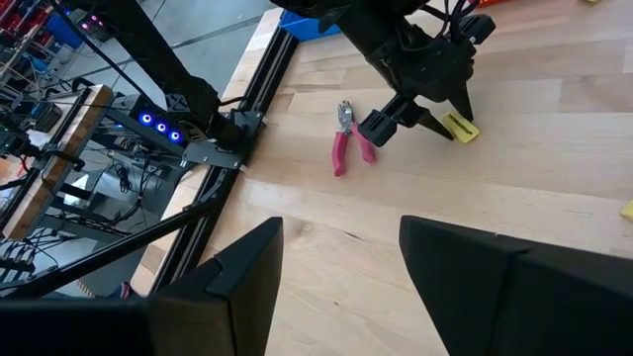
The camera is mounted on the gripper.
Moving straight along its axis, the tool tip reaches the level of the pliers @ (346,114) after 42.1 centimeters.
